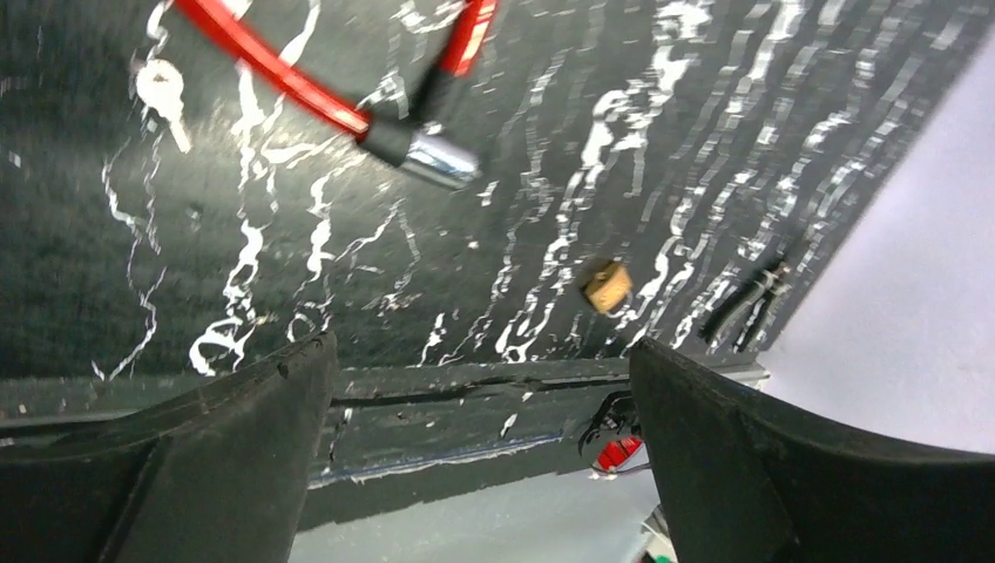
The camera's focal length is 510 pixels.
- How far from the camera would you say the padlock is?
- 16.0 in.
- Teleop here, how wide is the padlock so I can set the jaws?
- 1.5 in.
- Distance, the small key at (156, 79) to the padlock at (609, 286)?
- 12.6 in.
